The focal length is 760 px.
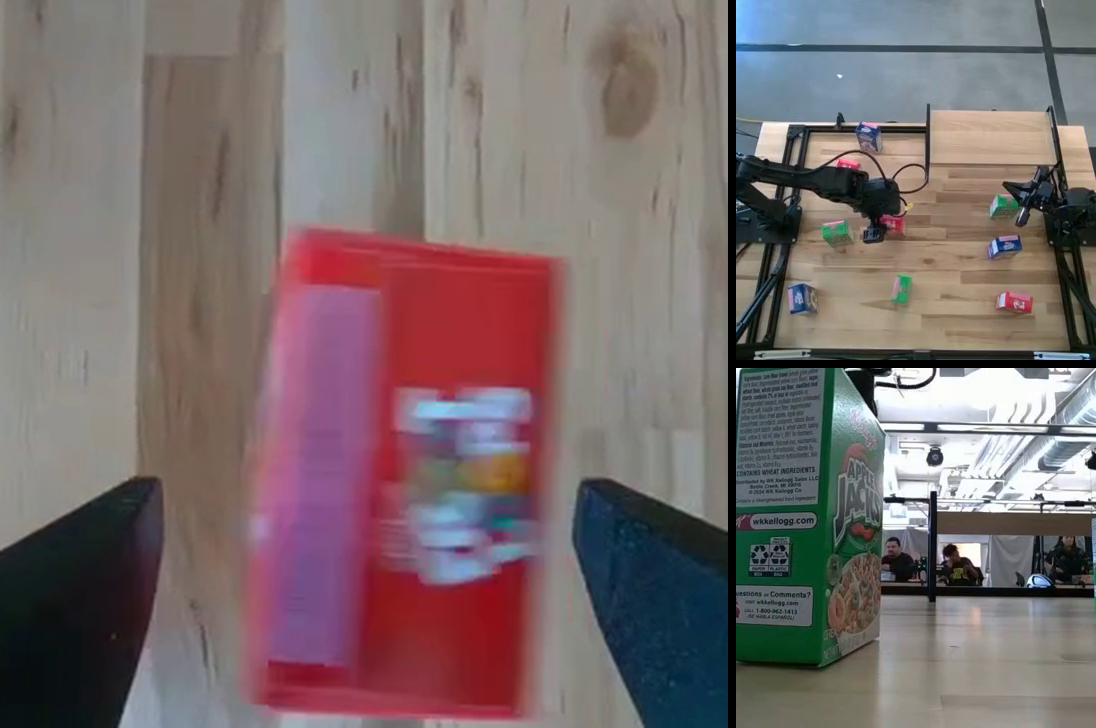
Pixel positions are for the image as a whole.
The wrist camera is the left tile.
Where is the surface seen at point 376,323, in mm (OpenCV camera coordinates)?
(2, -6, 112)

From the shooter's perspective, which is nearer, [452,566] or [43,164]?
[452,566]

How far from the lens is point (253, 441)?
0.760 ft

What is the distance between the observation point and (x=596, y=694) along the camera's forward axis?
0.24 metres

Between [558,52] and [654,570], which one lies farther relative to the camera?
[558,52]

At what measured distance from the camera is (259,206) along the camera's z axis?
0.24 m

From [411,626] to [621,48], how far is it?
213mm

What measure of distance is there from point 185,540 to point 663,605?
0.17m

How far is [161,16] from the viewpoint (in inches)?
9.32

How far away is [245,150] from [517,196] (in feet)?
0.28

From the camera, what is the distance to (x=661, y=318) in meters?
0.25

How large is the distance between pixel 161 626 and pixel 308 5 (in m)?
0.20

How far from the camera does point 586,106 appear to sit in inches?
9.83

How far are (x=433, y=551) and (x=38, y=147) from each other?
0.19m

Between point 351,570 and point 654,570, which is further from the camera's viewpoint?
point 351,570

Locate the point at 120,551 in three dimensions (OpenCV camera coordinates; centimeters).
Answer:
(-2.8, 2.1, 8.4)

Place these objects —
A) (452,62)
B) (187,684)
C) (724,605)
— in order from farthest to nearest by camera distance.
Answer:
(452,62), (187,684), (724,605)

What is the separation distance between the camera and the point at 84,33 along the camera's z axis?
23.4 centimetres

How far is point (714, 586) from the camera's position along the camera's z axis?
0.257 feet

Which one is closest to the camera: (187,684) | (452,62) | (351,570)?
(351,570)

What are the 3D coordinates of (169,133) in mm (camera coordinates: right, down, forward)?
(-61, -72, 235)

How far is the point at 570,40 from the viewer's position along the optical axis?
0.25m

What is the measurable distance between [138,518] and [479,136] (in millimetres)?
191
